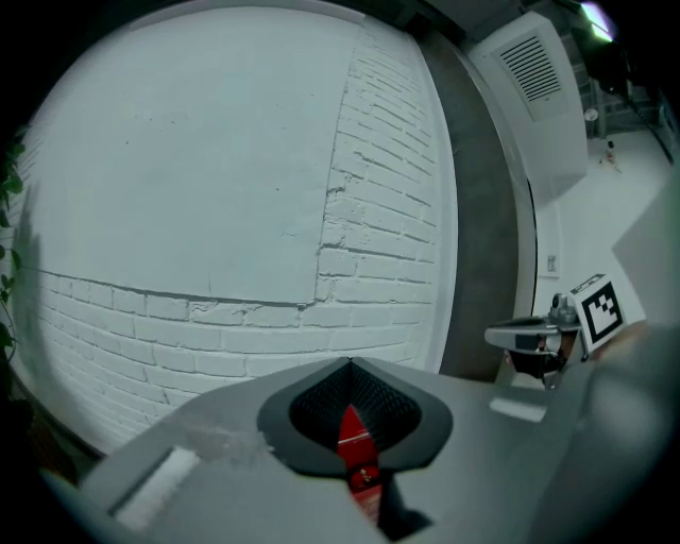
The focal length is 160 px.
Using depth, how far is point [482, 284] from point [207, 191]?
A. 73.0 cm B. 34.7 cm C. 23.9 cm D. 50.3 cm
A.
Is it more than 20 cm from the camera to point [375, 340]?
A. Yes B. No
A.
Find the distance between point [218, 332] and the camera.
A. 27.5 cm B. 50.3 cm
A.
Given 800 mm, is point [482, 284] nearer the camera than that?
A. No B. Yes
B.
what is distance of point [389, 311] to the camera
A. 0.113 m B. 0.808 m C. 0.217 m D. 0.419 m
D.
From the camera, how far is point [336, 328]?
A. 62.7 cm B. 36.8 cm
B.
